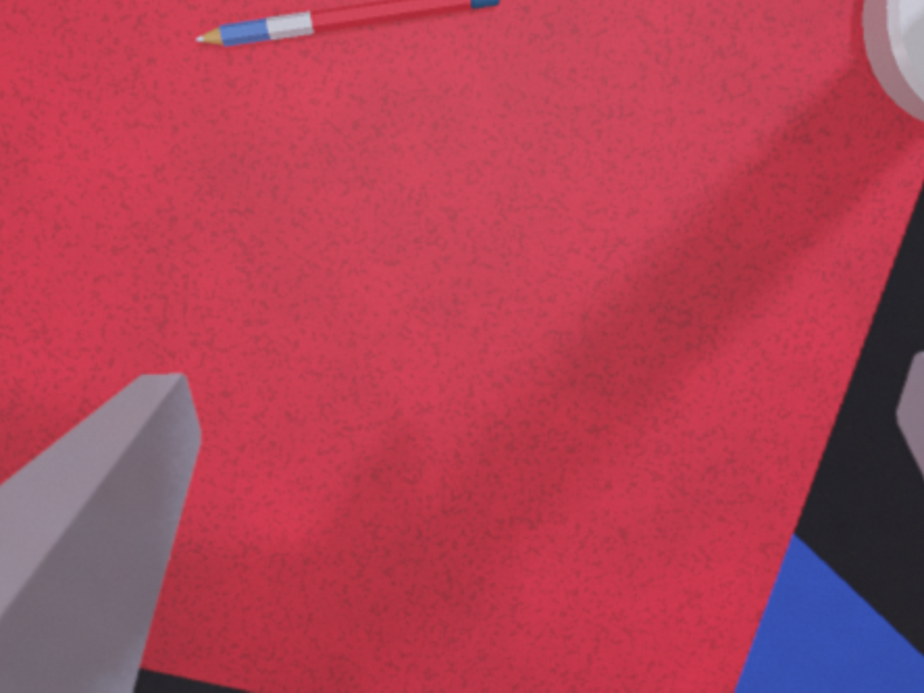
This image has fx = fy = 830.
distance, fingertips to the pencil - 22.5 cm
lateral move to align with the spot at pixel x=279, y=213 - 8.4 cm to the left
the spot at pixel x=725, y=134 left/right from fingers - 9.0 cm to the right
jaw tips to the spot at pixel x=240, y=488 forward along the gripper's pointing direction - 15.1 cm
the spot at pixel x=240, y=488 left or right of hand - left
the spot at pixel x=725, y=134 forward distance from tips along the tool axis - 21.8 cm
